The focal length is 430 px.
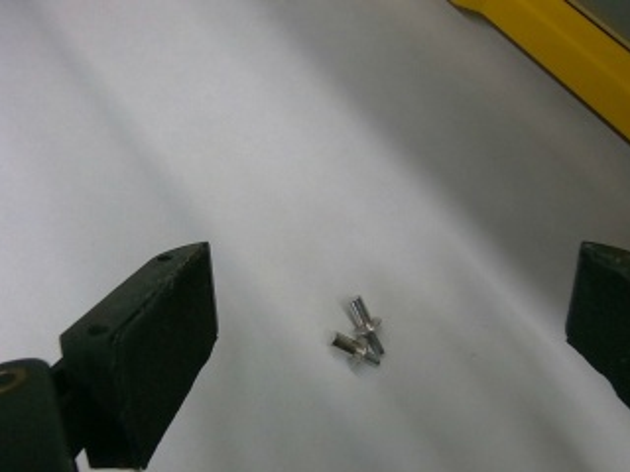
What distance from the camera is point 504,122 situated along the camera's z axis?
0.143 meters

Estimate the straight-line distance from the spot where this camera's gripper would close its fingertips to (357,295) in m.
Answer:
0.024

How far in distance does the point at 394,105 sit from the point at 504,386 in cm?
10.0

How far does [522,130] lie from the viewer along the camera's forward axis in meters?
0.142

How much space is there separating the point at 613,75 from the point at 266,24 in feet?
0.404

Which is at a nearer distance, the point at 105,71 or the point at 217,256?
the point at 217,256

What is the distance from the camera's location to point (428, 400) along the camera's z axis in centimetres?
12.3

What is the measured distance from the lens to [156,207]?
0.498ft

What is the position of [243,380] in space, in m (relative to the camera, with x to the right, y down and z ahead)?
(-0.021, 0.044, 0.132)

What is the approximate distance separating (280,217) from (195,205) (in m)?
0.030

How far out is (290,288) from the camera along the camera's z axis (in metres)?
0.138

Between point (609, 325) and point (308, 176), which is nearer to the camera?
point (609, 325)

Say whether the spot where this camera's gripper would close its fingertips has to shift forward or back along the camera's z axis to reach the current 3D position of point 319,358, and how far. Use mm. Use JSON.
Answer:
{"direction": "forward", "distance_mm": 19}

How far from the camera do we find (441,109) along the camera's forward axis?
0.148 meters

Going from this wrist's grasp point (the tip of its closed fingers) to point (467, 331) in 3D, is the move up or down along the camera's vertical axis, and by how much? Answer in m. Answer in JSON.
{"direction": "down", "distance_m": 0.023}

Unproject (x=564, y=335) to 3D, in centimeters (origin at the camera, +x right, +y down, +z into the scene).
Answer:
(7.5, 3.0, 12.2)

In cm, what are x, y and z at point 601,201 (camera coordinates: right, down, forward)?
(9.3, -1.1, 13.1)

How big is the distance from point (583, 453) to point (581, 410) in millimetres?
11

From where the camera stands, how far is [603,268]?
3.13 inches

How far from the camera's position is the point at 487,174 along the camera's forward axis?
139 mm

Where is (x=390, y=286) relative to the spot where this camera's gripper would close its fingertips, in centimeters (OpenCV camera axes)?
(0.5, 0.9, 2.2)

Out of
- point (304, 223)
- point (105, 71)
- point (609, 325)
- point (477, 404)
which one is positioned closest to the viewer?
point (609, 325)

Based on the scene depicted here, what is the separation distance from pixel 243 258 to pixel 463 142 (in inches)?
3.32

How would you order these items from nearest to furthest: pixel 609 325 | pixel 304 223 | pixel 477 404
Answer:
pixel 609 325 < pixel 477 404 < pixel 304 223

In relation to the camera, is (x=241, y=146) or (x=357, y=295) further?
(x=241, y=146)

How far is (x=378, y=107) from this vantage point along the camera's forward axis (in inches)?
5.97
